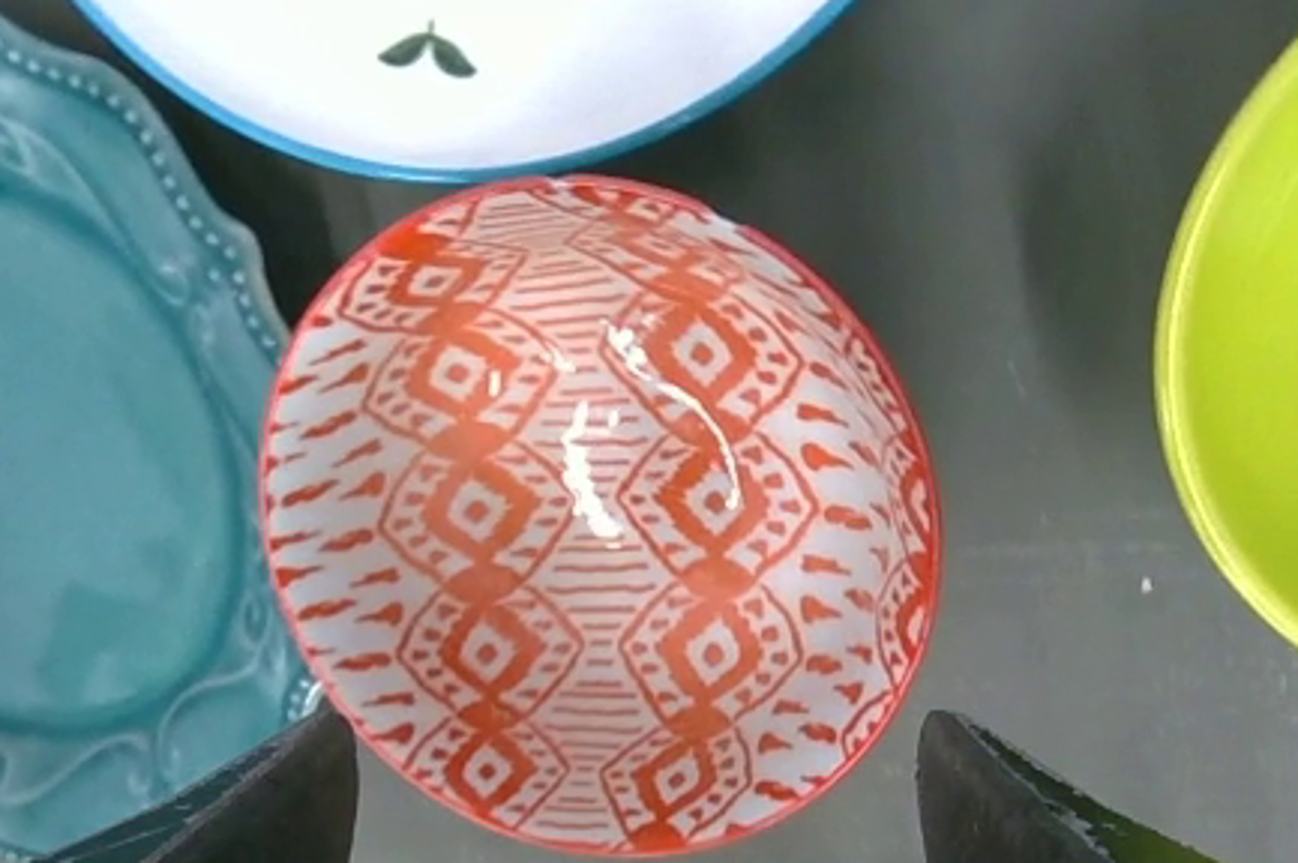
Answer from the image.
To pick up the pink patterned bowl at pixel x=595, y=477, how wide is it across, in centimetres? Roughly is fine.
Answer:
Approximately 12 centimetres
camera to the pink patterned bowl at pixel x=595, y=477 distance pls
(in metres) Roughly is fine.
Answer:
Approximately 0.24 metres
